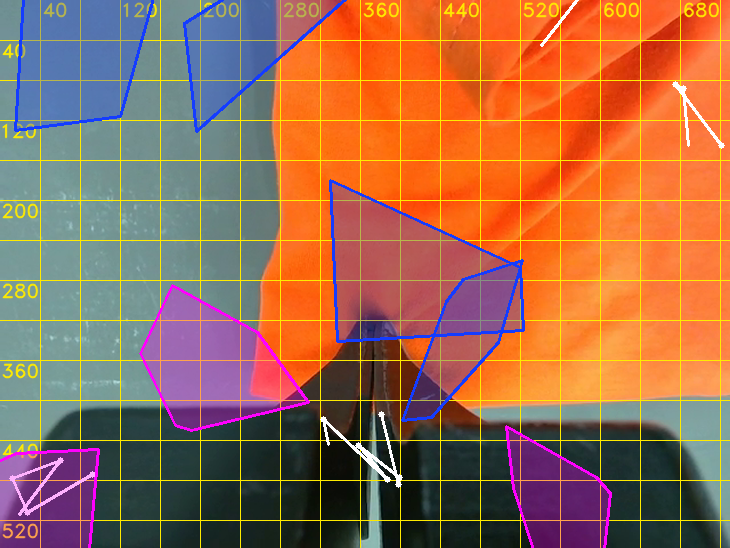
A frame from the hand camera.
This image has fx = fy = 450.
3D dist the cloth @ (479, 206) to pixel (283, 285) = 67 mm.
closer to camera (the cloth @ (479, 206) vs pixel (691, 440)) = The cloth @ (479, 206).
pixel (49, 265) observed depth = 136 mm.
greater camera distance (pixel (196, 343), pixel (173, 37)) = Pixel (196, 343).
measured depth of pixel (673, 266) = 154 mm.
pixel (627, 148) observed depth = 143 mm.
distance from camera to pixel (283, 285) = 141 mm.
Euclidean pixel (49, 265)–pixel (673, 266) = 206 mm.
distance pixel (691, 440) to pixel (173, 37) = 252 mm.
